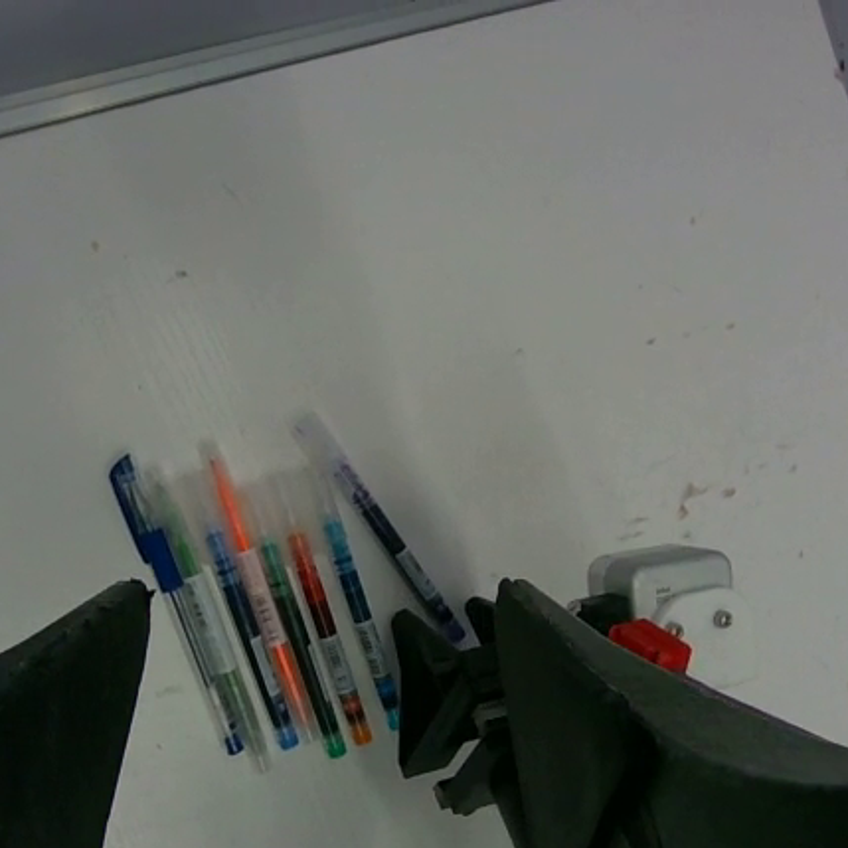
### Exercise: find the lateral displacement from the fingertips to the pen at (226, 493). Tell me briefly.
About 6.0 cm left.

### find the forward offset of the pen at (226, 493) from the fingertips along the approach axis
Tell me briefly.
Looks like 16.0 cm.

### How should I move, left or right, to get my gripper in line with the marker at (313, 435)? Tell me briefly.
I'm going with left.

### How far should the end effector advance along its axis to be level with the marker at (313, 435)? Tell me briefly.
Approx. 19.3 cm.

